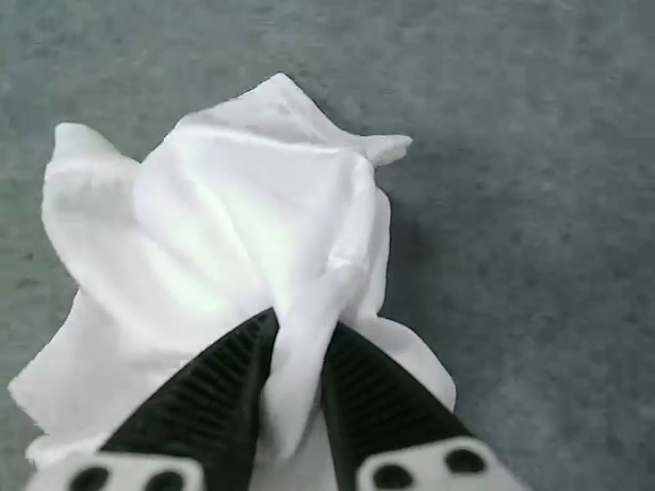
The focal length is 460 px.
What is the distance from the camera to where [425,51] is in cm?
23.5

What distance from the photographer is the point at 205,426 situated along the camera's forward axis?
0.087 meters

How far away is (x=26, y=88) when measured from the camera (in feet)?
0.842

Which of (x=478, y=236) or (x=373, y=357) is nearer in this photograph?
(x=373, y=357)

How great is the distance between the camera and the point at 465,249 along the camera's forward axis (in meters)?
0.229

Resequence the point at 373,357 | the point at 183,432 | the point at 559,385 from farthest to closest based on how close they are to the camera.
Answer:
the point at 559,385 > the point at 373,357 > the point at 183,432

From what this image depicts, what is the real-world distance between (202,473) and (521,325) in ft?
0.624

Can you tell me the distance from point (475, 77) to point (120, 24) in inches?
7.47

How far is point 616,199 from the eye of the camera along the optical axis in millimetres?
221

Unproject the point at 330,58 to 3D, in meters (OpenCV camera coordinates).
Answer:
(0.004, -0.093, 0.240)

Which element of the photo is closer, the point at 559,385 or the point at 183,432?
the point at 183,432

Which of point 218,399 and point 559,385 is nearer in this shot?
point 218,399

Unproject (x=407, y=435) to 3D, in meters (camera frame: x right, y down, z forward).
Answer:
(0.015, 0.035, 0.084)

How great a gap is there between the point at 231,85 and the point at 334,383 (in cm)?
18.8

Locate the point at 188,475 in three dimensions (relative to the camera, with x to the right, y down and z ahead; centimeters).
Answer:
(-2.1, 3.7, 7.4)

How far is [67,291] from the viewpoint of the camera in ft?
0.823

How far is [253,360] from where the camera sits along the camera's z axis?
10.8 cm

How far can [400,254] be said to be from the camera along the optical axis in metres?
0.232

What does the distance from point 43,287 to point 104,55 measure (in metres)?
0.130

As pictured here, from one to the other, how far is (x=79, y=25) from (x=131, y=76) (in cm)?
4.3

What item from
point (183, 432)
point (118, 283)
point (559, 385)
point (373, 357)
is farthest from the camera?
point (559, 385)

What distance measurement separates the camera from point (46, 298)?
0.252 meters

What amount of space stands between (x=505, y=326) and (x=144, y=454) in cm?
19.0
